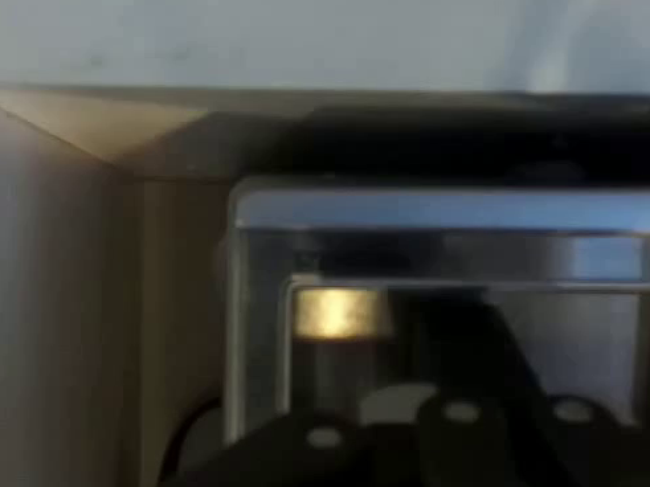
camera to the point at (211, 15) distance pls around 0.144m
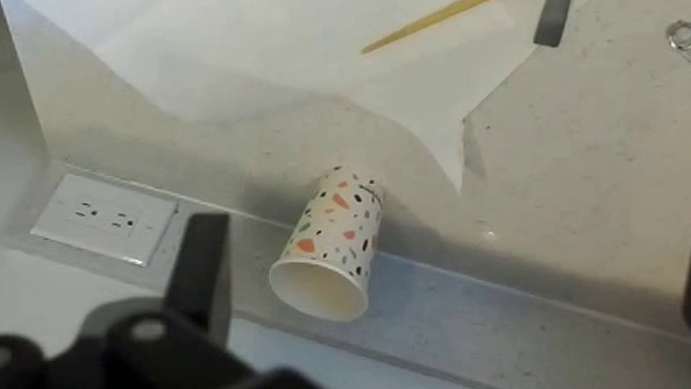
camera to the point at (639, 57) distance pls around 0.575m
